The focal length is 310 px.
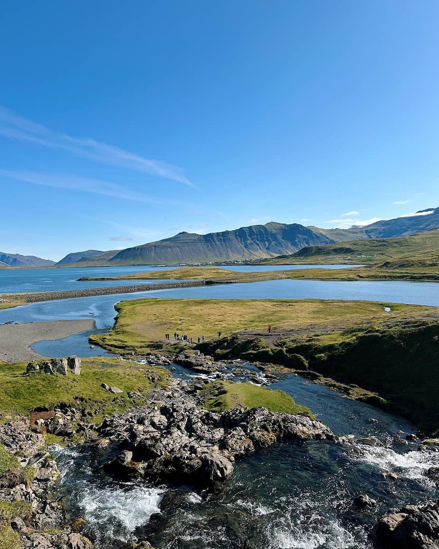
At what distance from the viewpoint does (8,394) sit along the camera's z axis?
136ft

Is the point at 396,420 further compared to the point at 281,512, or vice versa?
the point at 396,420

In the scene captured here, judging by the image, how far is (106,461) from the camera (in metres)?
33.1

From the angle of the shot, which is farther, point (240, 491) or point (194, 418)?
point (194, 418)

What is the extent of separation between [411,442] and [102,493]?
3642 cm

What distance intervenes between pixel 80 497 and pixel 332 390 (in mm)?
43741

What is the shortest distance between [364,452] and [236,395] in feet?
66.6

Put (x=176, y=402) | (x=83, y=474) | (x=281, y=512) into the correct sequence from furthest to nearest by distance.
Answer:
(x=176, y=402) > (x=83, y=474) > (x=281, y=512)

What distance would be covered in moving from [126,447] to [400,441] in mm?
33475

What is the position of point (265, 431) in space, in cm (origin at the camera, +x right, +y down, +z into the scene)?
(590, 2012, 3927)

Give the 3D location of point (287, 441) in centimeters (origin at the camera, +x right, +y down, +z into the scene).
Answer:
(841, 2095, 3838)

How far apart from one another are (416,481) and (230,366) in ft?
141

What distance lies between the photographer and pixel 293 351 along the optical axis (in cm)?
7355

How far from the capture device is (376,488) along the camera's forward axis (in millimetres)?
29221

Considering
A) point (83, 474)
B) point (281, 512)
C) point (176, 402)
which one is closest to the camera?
point (281, 512)

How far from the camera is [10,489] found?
2514 cm

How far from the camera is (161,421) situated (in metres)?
40.1

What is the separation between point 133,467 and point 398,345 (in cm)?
5326

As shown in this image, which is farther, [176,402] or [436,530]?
[176,402]

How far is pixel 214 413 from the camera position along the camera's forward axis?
43187 millimetres

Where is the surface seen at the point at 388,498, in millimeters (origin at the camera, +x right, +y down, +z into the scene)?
(15280, 20311, 27851)

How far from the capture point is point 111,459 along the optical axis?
1320 inches

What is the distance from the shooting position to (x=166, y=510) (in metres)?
26.5
